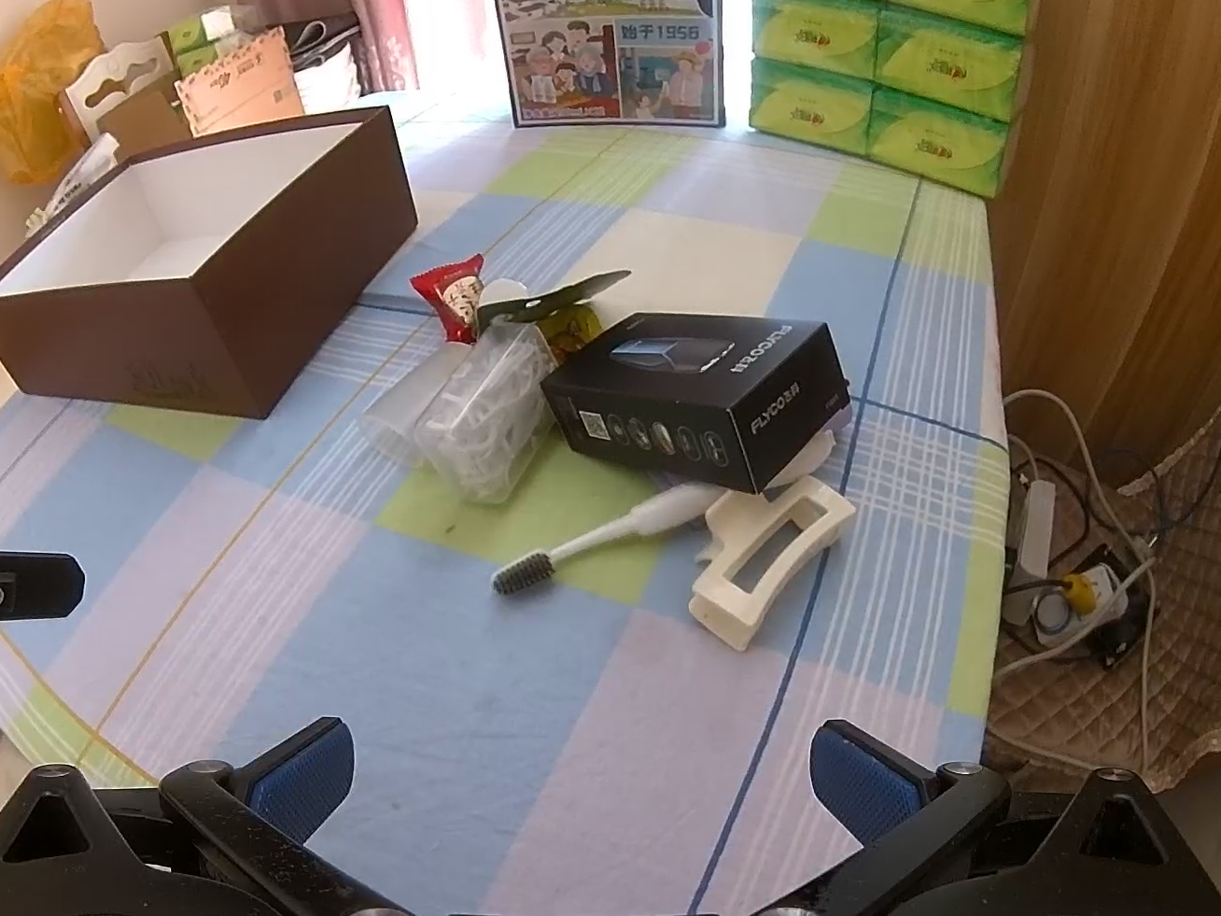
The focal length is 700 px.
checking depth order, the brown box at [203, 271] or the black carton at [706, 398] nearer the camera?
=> The black carton is nearer the lens.
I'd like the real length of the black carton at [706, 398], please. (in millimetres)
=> close to 143 millimetres
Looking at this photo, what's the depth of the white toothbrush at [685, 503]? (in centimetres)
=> Estimated at 31.5 centimetres.
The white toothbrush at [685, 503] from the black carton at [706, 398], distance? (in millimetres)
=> Around 57 millimetres, point to point.
